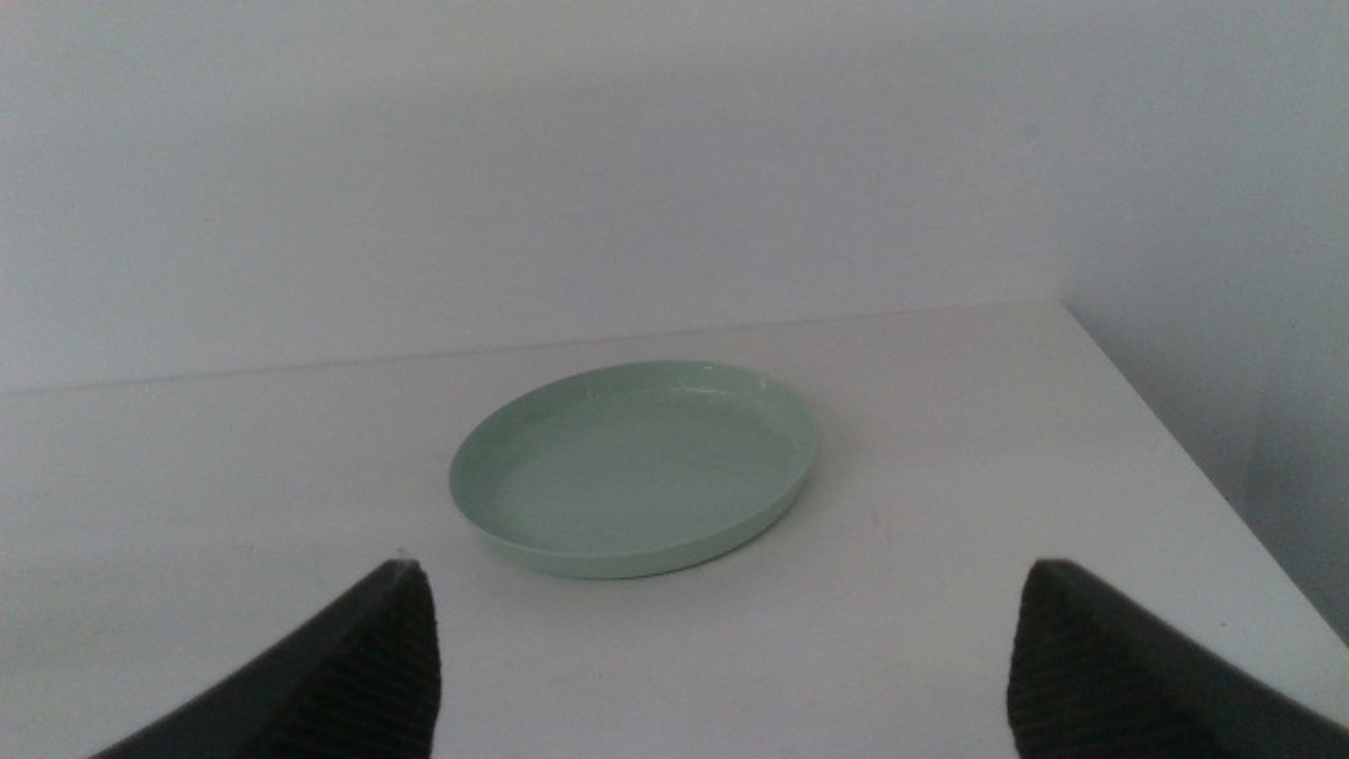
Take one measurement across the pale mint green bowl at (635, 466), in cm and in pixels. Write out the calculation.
True span ≈ 17.8 cm
Edges: (456, 499), (816, 439)
Span in pixels = sqrt((816 - 456)^2 + (499 - 439)^2) = 365 px
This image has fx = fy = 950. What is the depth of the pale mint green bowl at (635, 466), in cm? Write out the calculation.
Distance = focal length * true span / span in pixels = 950 * 17.8 / 365 = 46.3 cm
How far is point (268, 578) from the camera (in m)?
0.441
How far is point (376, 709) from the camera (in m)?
0.098
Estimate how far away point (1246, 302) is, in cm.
61.8
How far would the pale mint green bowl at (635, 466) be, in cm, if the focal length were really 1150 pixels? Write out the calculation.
Distance = focal length * true span / span in pixels = 1150 * 17.8 / 365 = 56.1 cm
